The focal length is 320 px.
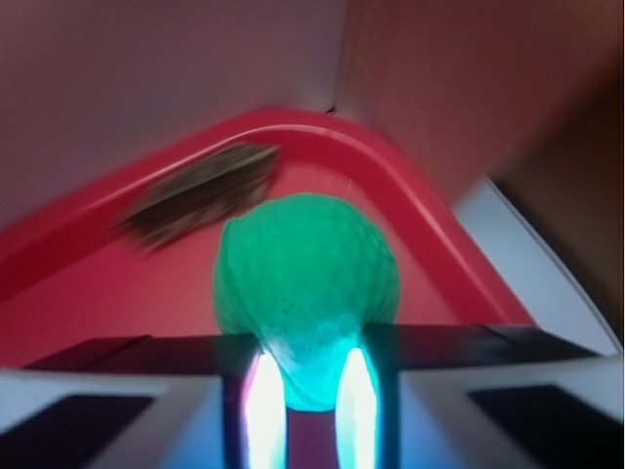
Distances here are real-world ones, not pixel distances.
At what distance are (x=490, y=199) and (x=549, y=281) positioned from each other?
4.3 centimetres

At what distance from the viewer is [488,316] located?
0.381 ft

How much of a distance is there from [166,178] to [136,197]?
0.047ft

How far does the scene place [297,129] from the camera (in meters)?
0.140

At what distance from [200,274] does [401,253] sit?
85 millimetres

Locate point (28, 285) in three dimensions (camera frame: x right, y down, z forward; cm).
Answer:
(-11.3, 1.9, 12.7)

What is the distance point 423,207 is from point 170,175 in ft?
0.335

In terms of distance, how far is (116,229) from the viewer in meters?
0.128

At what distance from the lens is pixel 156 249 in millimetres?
135

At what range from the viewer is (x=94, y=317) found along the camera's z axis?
4.97 inches

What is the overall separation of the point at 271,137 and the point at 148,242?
0.222 ft

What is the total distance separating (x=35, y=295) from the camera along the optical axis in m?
0.127

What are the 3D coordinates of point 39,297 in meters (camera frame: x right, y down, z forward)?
(-0.108, 0.024, 0.127)

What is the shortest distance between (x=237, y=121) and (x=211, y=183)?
29 mm

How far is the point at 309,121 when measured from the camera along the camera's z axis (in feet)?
0.461

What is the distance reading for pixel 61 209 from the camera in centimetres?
12.1

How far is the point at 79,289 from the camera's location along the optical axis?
12.9 cm

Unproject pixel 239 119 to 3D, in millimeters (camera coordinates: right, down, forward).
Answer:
(-24, -51, 135)
